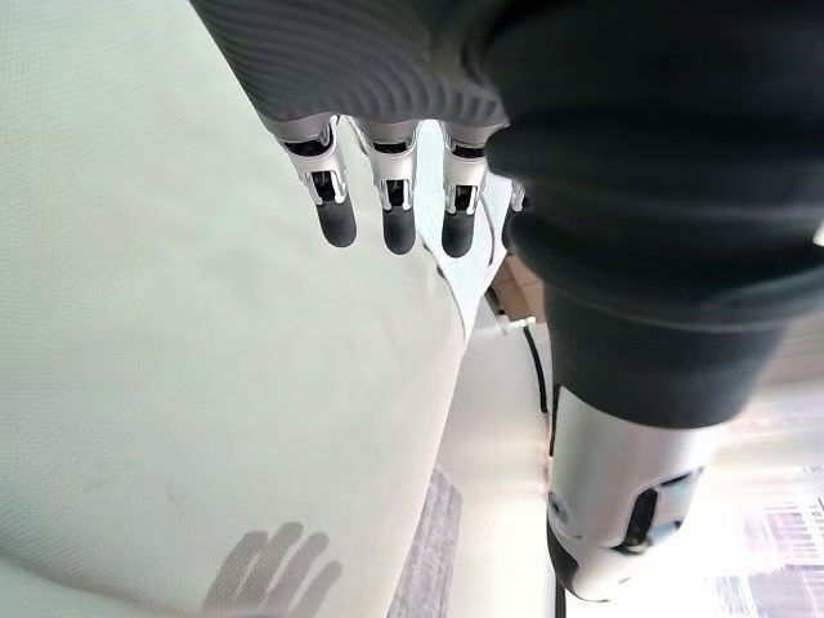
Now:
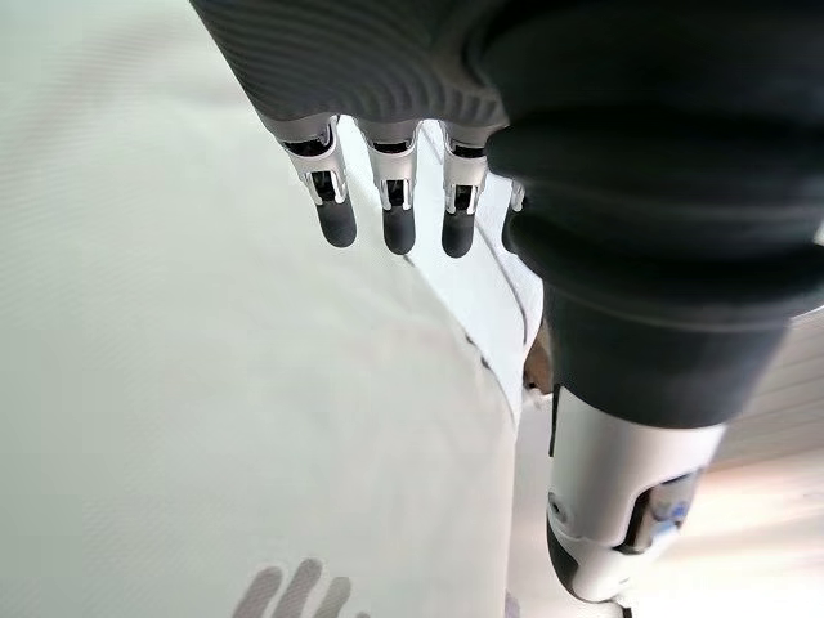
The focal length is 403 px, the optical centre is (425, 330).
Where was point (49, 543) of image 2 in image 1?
out of view
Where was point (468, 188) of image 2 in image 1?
on the gripper
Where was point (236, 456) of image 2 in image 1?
[162, 318]
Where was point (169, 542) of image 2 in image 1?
[92, 386]
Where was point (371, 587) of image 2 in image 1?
[299, 450]
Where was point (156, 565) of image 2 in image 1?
[80, 404]
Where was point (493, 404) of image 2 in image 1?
[444, 313]
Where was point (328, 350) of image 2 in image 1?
[269, 232]
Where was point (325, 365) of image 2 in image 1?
[263, 246]
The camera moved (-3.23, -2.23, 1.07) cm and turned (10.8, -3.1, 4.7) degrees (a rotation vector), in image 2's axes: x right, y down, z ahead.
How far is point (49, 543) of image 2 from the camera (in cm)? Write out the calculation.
Match in image 1: out of view, so can't triangulate
Estimated depth ≈ 17.4 cm
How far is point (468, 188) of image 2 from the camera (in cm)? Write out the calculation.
Match in image 1: it moves with the camera, so can't triangulate
Estimated depth ≈ 14.6 cm
